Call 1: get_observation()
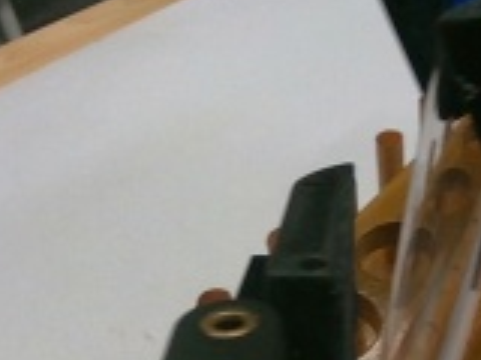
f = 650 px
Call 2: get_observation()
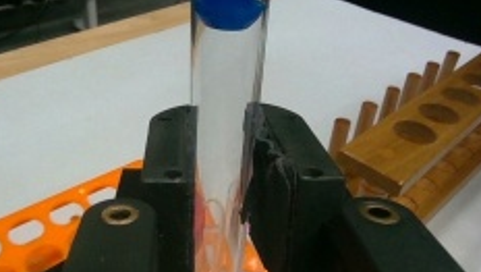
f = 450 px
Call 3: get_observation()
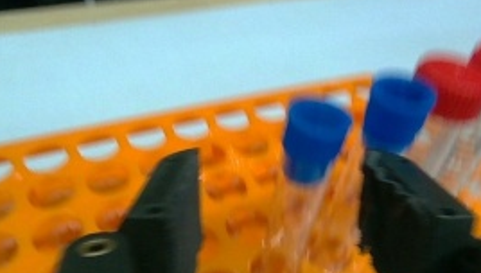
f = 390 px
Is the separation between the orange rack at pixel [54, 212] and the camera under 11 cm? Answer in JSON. {"answer": false}
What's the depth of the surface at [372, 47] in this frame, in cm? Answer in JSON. {"answer_cm": 39.7}
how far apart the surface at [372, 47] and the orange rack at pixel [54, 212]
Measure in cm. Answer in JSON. {"answer_cm": 34.1}
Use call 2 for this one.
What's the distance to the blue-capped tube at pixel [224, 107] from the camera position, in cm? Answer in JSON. {"answer_cm": 7.7}
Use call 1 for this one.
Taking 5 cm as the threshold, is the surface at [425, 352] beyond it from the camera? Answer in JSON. {"answer": true}
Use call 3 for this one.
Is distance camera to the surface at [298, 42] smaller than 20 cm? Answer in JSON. {"answer": false}
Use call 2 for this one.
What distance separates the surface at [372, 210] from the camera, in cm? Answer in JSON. {"answer_cm": 7.7}
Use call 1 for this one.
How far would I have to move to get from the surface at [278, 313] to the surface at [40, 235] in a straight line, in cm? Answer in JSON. {"answer_cm": 27.9}
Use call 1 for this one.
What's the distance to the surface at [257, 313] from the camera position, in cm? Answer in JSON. {"answer_cm": 7.3}
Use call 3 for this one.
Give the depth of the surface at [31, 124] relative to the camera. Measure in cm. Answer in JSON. {"answer_cm": 26.4}
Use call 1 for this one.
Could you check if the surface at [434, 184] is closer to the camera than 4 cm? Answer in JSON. {"answer": false}
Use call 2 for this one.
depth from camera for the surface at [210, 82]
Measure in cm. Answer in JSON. {"answer_cm": 7.5}
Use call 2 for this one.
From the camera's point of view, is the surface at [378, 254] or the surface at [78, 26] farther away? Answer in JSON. {"answer": "surface at [78, 26]"}
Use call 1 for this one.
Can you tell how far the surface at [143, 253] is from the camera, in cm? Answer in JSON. {"answer_cm": 31.4}
